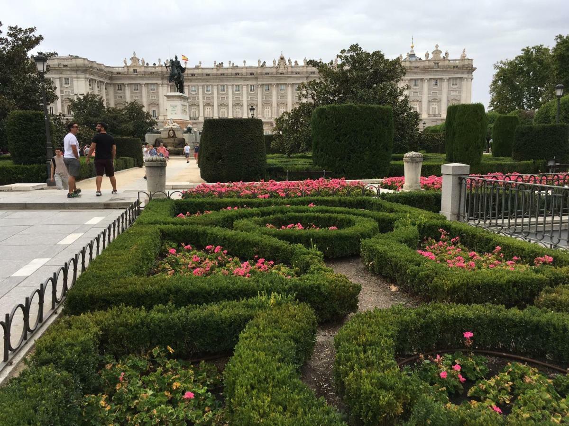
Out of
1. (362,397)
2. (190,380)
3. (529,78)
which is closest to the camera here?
(362,397)

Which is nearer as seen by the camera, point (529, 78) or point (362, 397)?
point (362, 397)

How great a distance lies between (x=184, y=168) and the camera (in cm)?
2103

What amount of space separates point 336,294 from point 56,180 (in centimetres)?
1138

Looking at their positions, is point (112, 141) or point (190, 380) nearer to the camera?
point (190, 380)

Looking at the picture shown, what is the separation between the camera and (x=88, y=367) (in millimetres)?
2797

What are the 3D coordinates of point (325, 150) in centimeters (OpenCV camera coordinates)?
(119, -179, 1305)

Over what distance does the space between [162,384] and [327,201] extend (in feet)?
20.0

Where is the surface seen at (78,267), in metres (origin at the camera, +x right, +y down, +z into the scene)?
(-2.40, 0.64, 5.30)

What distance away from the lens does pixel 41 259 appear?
221 inches

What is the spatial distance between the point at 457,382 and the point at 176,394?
1.73 metres

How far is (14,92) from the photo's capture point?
20578 millimetres

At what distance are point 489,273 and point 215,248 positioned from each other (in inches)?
129

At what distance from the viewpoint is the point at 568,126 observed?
19609 millimetres

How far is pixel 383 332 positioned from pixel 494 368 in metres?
0.85

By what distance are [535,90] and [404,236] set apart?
57136 millimetres

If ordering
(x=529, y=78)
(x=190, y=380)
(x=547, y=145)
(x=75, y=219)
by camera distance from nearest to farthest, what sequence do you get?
1. (x=190, y=380)
2. (x=75, y=219)
3. (x=547, y=145)
4. (x=529, y=78)

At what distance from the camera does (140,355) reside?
3.30 metres

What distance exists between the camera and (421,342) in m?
3.28

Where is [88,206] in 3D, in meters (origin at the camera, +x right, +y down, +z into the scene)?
(-4.21, -0.14, 9.78)

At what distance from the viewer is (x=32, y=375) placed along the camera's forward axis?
2.48 meters

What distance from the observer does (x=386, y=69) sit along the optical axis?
20.5 m
